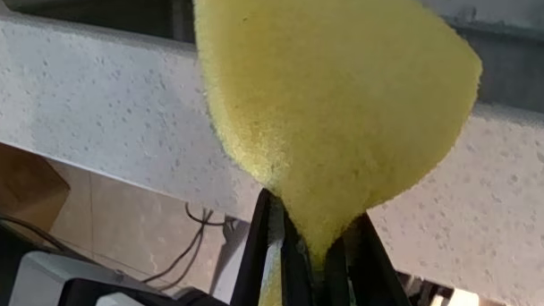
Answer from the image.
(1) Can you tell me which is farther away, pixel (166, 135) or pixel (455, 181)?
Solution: pixel (166, 135)
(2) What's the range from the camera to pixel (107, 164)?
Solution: 41.5cm
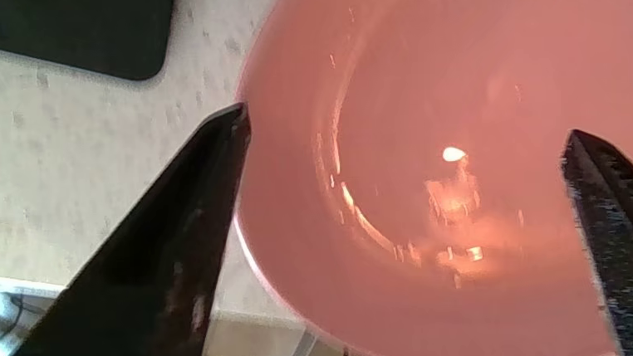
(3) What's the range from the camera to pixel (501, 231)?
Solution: 17.8cm
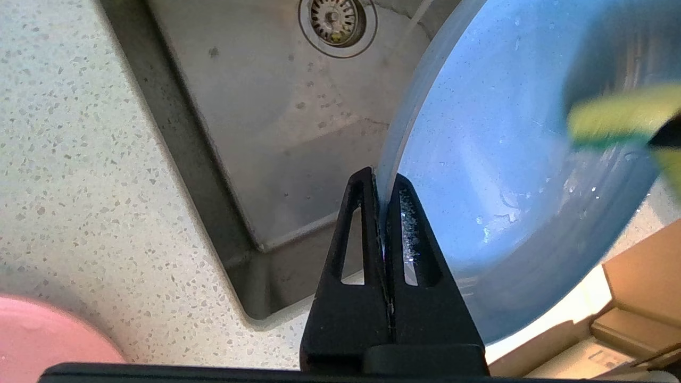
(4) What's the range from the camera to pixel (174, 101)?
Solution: 42.0cm
